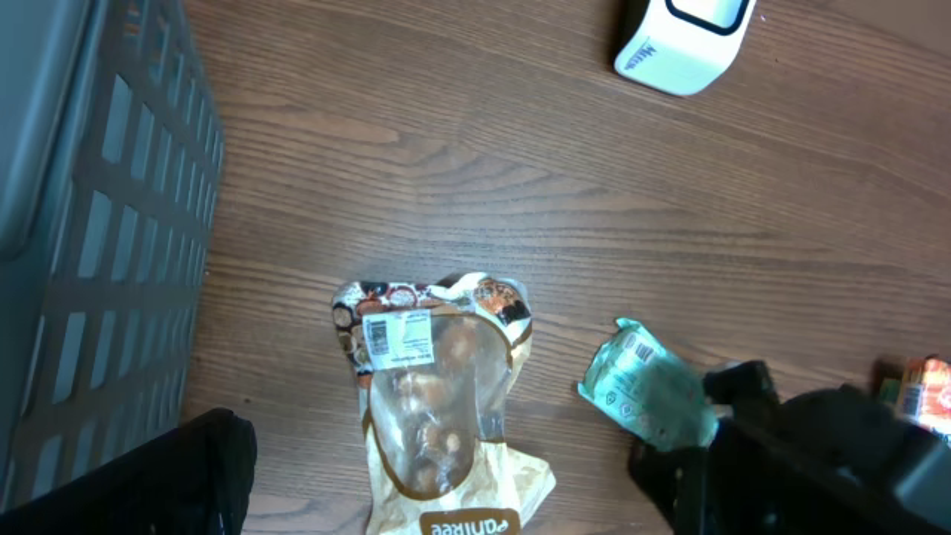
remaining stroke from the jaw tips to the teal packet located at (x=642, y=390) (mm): 241
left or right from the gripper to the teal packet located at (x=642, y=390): right
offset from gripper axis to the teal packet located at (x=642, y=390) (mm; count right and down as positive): 135, 191
